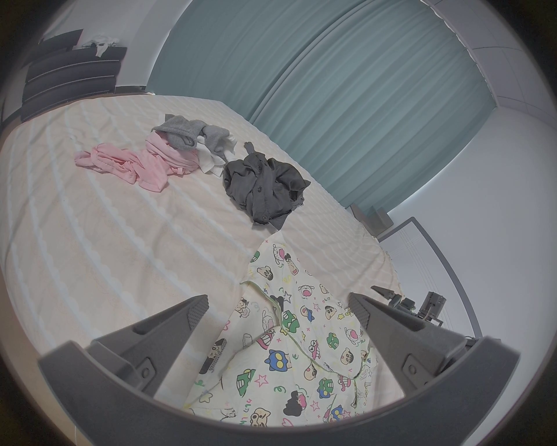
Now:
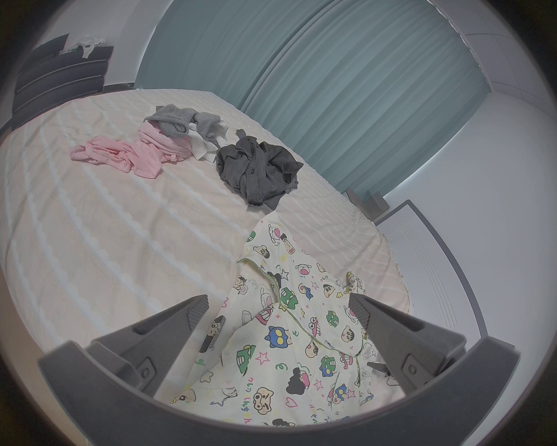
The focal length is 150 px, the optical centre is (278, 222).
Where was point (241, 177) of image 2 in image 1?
[247, 195]
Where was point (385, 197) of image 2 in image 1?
[389, 213]
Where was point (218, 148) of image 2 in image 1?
[226, 162]
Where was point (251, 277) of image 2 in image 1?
[253, 300]
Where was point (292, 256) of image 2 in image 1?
[295, 277]
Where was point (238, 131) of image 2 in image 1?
[246, 144]
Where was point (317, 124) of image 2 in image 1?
[324, 138]
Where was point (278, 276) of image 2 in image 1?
[280, 299]
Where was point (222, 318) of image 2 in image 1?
[223, 341]
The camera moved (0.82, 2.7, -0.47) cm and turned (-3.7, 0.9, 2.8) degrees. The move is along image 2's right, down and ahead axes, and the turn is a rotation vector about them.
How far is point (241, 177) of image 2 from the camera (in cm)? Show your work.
Same point in image 1: (247, 195)
Lens distortion: small
With the camera's turn undone = (247, 195) rotated by (3.7, -0.9, -2.8) degrees = (243, 186)
Disparity in y = 186 − 177 = 9 px, too small to triangulate
Depth ≈ 37.7 cm
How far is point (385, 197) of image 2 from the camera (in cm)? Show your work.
Same point in image 1: (389, 213)
Lens distortion: too large to triangulate
Depth ≈ 146.1 cm
